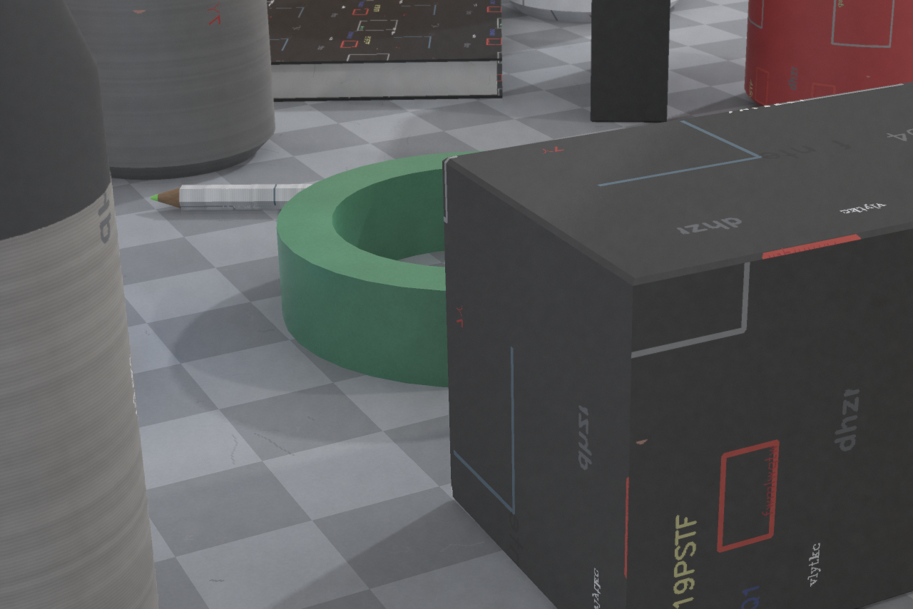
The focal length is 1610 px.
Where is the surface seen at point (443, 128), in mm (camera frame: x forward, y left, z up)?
(560, 5, 61)

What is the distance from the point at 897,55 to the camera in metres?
0.522

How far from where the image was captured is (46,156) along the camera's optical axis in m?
0.201

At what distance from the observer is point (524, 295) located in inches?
10.73

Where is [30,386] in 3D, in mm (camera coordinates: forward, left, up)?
(208, 55, -11)

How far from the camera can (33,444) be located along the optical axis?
0.692 feet

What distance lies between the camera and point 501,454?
0.294m

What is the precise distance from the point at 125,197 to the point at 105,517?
0.287 m

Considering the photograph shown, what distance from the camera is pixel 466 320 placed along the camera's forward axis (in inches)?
11.73

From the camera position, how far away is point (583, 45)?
0.664 meters

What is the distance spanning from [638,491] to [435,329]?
0.393 feet

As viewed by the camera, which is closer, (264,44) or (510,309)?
(510,309)

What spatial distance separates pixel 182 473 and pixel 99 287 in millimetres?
125

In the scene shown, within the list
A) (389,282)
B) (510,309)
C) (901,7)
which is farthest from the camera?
(901,7)

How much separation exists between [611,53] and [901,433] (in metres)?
0.300

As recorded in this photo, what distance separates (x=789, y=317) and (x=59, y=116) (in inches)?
4.59

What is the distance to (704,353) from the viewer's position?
0.247 meters

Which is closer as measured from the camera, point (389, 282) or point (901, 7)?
point (389, 282)

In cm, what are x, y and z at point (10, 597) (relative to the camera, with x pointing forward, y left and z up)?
(21.6, 6.0, -3.9)

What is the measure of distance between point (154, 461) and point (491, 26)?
0.335m

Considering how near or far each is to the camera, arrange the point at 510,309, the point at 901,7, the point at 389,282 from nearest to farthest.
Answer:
1. the point at 510,309
2. the point at 389,282
3. the point at 901,7

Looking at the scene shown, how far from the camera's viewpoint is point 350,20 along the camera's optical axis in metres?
0.649
